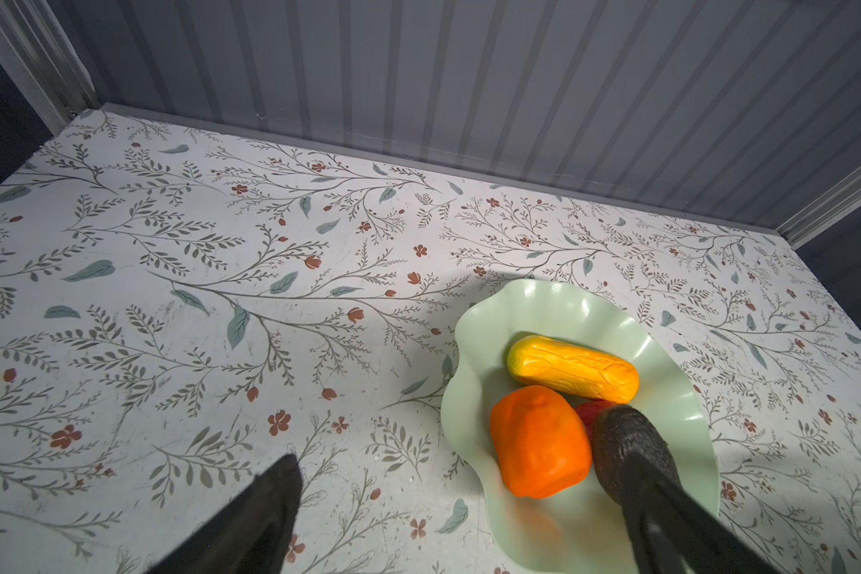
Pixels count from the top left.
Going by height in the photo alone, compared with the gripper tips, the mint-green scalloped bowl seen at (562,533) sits lower.
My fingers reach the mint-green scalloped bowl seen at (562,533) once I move 7.3 cm to the right, 15.7 cm down and 6.7 cm forward.
